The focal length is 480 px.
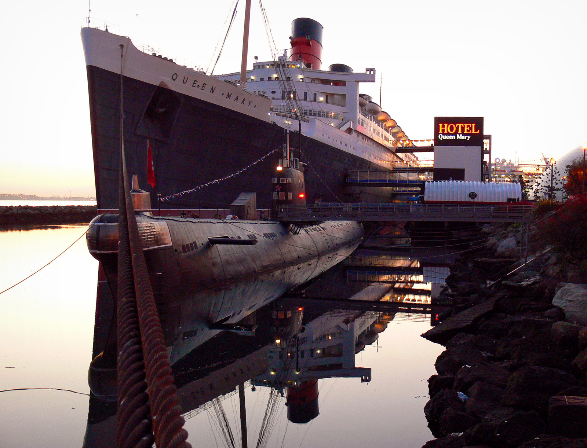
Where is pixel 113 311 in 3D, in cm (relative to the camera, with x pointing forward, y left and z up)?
(1487, 558, -271)

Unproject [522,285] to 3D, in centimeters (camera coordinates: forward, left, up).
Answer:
(1402, -673, -181)

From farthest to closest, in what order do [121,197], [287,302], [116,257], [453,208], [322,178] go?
1. [322,178]
2. [453,208]
3. [287,302]
4. [116,257]
5. [121,197]

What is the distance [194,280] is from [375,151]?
4290 centimetres

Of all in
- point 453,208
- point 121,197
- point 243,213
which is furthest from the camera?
point 453,208

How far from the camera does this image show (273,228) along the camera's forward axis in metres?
23.5

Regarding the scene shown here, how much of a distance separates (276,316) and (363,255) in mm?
18343

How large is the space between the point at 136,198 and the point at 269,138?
13.1 meters

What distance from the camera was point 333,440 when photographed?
7.13 m

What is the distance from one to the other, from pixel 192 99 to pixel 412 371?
15593 millimetres

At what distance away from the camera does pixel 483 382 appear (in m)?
7.40

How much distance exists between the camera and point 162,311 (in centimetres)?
1333

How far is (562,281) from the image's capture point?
13086mm

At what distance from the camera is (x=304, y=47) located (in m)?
44.4

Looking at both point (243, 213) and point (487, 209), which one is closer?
point (243, 213)

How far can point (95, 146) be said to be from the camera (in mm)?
18141

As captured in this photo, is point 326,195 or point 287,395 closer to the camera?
point 287,395

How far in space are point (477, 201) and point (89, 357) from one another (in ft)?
101

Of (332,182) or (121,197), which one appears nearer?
(121,197)

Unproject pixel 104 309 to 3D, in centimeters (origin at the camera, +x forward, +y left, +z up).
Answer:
(1542, 609, -277)

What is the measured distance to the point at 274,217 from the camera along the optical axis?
2467 cm

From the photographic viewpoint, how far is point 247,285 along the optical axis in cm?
1814

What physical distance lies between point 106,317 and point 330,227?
2093 centimetres
